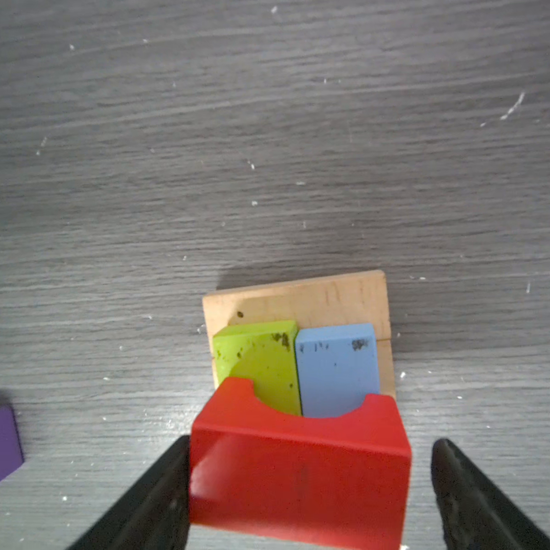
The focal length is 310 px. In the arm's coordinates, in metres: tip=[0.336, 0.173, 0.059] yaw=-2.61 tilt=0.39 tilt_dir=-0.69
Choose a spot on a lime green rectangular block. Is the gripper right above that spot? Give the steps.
Lime green rectangular block: pixel (261, 362)
Spot straight below the gripper: (314, 452)
Error right in the image ≈ -0.022 m
Error up in the image ≈ 0.020 m
Image right, in the arm's axes = (cos(yaw), sin(yaw)) = (cos(-2.61), sin(-2.61)) = (-0.862, -0.507)
Image up, in the arm's axes = (-sin(yaw), cos(yaw)) = (0.507, -0.862)
Move = error right × image right + error up × image up = -0.022 × (-0.862, -0.507) + 0.020 × (0.507, -0.862) = (0.029, -0.006) m
New position = tip + move = (0.336, 0.173) + (0.029, -0.006) = (0.365, 0.167) m
Distance to move = √(0.029² + (-0.006)²) = 0.030 m
Lined up (within 0.02 m)? 0.030 ≥ 0.02, so no
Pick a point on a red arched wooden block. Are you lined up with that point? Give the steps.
Red arched wooden block: pixel (298, 471)
Spot straight below the gripper: (314, 452)
Error right in the image ≈ -0.002 m
Error up in the image ≈ 0.004 m
Image right, in the arm's axes = (cos(yaw), sin(yaw)) = (cos(-2.61), sin(-2.61)) = (-0.862, -0.507)
Image up, in the arm's axes = (-sin(yaw), cos(yaw)) = (0.507, -0.862)
Move = error right × image right + error up × image up = -0.002 × (-0.862, -0.507) + 0.004 × (0.507, -0.862) = (0.004, -0.002) m
New position = tip + move = (0.336, 0.173) + (0.004, -0.002) = (0.340, 0.171) m
Distance to move = √(0.004² + (-0.002)²) = 0.004 m
Lined up (within 0.02 m)? 0.004 < 0.02, so yes
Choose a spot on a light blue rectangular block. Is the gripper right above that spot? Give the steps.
Light blue rectangular block: pixel (336, 366)
Spot straight below the gripper: (314, 452)
Error right in the image ≈ 0.005 m
Error up in the image ≈ 0.019 m
Image right, in the arm's axes = (cos(yaw), sin(yaw)) = (cos(-2.61), sin(-2.61)) = (-0.862, -0.507)
Image up, in the arm's axes = (-sin(yaw), cos(yaw)) = (0.507, -0.862)
Move = error right × image right + error up × image up = 0.005 × (-0.862, -0.507) + 0.019 × (0.507, -0.862) = (0.005, -0.019) m
New position = tip + move = (0.336, 0.173) + (0.005, -0.019) = (0.341, 0.154) m
Distance to move = √(0.005² + (-0.019)²) = 0.01965 m
Lined up (within 0.02 m)? 0.01965 < 0.02, so yes
